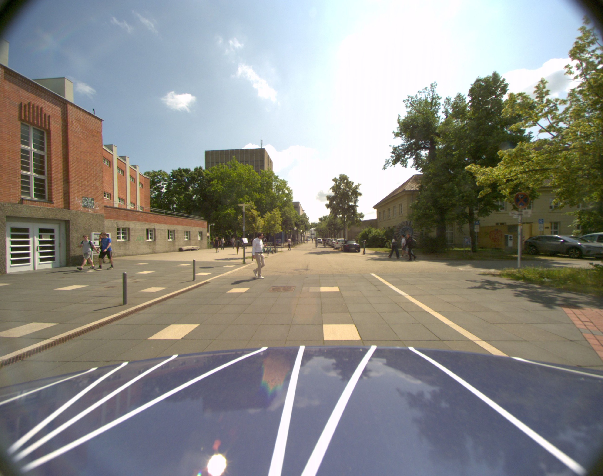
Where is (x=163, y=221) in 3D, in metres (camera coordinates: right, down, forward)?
(-14.71, -1.96, 22.46)

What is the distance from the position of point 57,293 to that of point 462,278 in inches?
552

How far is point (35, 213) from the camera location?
1004 centimetres

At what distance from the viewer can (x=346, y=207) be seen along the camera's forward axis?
25274mm

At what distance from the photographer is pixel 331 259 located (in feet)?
54.4

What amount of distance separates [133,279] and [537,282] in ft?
48.8

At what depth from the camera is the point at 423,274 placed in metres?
9.33

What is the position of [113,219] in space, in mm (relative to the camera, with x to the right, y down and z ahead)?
(-15116, -1635, 16917)

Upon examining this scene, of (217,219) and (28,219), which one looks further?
(217,219)

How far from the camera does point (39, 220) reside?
1020cm

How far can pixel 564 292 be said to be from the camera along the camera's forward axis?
18.7ft

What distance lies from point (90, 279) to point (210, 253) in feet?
48.2

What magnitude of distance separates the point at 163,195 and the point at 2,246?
3416 cm

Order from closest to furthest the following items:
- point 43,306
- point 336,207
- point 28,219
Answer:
point 43,306
point 28,219
point 336,207

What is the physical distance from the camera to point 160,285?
789cm

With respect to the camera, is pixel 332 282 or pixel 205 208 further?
pixel 205 208

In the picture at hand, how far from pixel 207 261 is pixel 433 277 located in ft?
47.3

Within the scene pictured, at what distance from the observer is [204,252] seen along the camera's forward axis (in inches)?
944

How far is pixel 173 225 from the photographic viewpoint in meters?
24.0

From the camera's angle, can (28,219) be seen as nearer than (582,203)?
No

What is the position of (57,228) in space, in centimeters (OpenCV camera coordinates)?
(-1295, -65, 1117)

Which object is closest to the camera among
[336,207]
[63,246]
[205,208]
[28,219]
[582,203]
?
[582,203]

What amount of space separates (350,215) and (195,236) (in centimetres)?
2043
